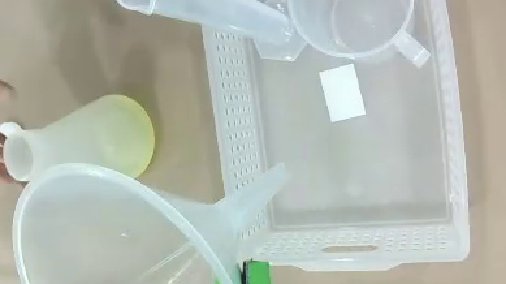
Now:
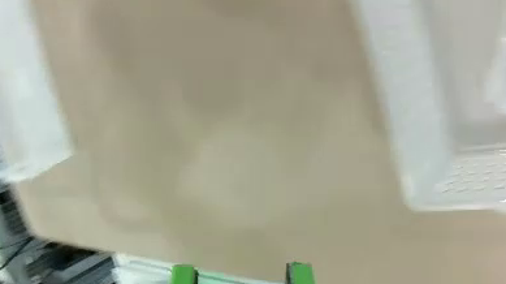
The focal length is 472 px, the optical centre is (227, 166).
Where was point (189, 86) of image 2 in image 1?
hidden
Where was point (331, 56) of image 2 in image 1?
[190, 153]
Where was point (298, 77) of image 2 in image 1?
[164, 166]
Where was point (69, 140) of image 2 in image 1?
out of view
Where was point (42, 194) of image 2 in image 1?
out of view
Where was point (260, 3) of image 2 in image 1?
[144, 106]
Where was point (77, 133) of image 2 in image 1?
out of view
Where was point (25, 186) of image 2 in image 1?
out of view
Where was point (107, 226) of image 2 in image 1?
out of view
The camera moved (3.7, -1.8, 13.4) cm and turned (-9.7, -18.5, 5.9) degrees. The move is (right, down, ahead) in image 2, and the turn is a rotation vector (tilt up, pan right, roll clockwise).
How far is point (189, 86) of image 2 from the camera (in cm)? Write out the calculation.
Same point in image 1: hidden, so can't triangulate
Estimated depth ≈ 48.7 cm
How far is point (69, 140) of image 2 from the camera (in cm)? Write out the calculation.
Same point in image 1: out of view, so can't triangulate
Estimated depth ≈ 69.3 cm
